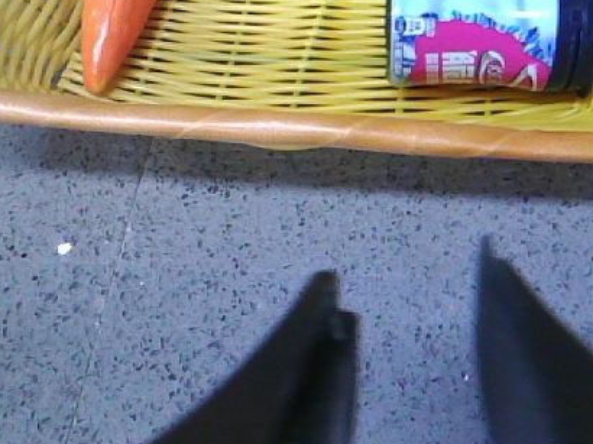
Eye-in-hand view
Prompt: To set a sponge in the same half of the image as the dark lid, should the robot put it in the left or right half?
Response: right

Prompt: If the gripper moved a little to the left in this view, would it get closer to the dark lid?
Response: no

